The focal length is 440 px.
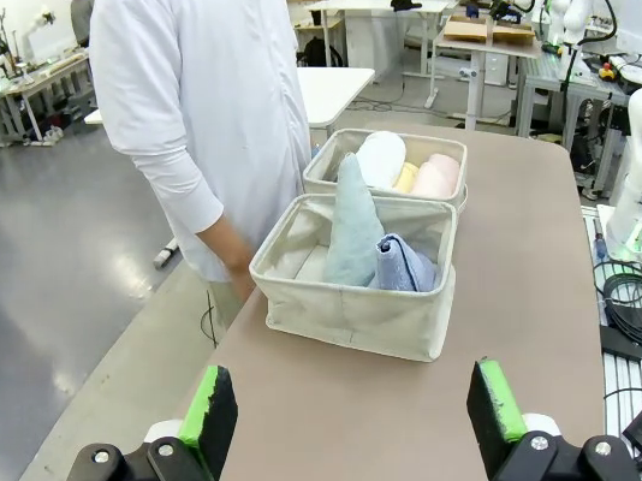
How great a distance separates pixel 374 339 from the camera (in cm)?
61.4

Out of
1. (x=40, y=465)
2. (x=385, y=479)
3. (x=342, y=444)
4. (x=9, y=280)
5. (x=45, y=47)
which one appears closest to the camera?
(x=385, y=479)

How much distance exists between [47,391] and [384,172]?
1.772 meters

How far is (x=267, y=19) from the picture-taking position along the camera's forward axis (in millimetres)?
702

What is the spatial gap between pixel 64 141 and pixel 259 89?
13.483 feet

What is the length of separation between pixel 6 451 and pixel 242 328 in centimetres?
160.4

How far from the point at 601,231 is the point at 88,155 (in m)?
3.836

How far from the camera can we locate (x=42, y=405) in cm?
156.1

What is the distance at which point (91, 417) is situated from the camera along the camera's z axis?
1501 millimetres

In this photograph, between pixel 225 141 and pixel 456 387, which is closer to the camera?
pixel 456 387

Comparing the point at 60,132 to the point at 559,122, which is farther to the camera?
the point at 60,132

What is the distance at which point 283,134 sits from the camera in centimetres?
79.7

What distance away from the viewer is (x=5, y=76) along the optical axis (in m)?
3.828

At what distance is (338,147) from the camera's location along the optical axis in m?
0.913

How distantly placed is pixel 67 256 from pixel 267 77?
7.359ft

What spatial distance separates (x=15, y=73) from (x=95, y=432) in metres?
4.387

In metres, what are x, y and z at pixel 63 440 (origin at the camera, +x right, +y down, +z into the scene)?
(-1.054, 0.792, 1.415)

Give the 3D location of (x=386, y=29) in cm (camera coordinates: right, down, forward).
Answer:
(59.5, -198.8, 374.7)

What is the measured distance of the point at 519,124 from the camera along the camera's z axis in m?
2.280

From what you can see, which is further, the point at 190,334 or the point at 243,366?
the point at 190,334

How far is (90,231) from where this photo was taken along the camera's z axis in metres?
2.557

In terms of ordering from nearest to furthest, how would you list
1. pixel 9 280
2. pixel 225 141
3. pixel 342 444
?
1. pixel 342 444
2. pixel 225 141
3. pixel 9 280

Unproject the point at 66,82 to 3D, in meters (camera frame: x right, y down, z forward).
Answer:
(-2.990, -1.867, 4.286)
